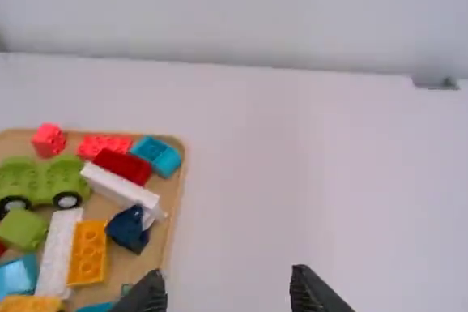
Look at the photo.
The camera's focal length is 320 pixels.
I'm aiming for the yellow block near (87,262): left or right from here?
left
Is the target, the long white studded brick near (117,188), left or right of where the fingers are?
left
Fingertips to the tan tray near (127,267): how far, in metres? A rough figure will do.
0.24
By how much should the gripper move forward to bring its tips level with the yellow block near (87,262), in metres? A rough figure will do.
0.15
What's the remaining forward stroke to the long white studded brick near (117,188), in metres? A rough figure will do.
0.21
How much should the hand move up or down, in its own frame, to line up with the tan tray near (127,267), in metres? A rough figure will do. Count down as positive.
0.15
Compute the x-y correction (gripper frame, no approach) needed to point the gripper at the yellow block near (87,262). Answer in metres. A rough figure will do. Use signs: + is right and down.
(-0.13, 0.13)
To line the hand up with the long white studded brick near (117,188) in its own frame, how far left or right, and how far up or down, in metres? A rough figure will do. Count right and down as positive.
(-0.11, 0.09)
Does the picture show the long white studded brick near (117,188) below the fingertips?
no
